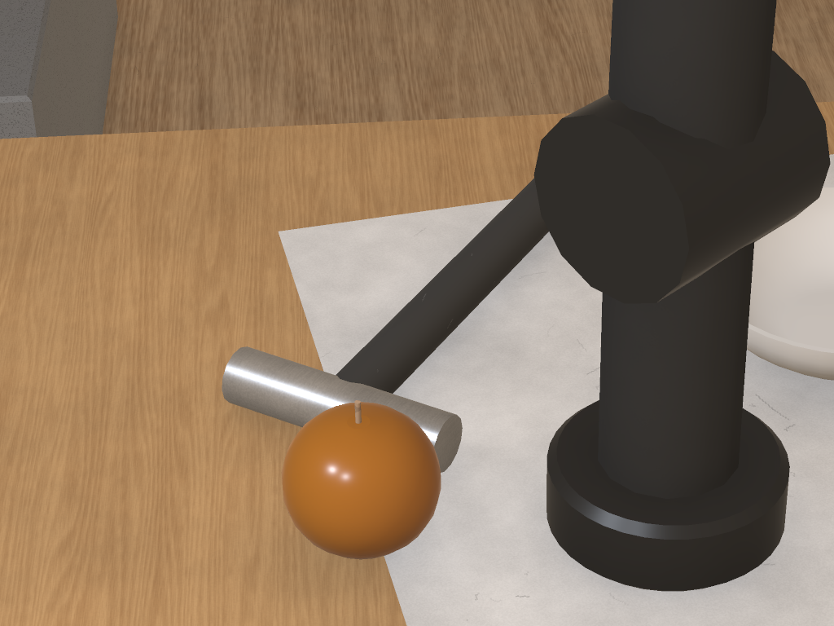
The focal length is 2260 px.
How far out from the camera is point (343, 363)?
1.06 meters

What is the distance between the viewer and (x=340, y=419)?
92.9 centimetres

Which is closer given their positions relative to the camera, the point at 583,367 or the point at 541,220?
the point at 583,367

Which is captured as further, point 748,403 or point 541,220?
point 541,220

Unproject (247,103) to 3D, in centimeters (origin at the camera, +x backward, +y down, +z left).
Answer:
(-260.3, -24.1, 19.5)

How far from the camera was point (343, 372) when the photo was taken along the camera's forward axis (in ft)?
3.34

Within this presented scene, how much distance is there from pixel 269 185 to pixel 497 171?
12.1 cm

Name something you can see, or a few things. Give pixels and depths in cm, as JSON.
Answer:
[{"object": "hammer", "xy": [397, 340], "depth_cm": 103.7}]

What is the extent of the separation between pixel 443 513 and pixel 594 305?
17.4 centimetres

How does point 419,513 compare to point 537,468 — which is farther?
point 537,468

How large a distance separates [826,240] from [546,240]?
0.460ft

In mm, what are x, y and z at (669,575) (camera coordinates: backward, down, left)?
(-917, 106, -103)

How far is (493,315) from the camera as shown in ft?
3.59

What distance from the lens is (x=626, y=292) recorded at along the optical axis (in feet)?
2.81

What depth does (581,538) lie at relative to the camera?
92.9 centimetres

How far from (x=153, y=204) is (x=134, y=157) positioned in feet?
0.17

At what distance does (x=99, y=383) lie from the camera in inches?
41.61

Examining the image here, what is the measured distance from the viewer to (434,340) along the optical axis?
105.3cm
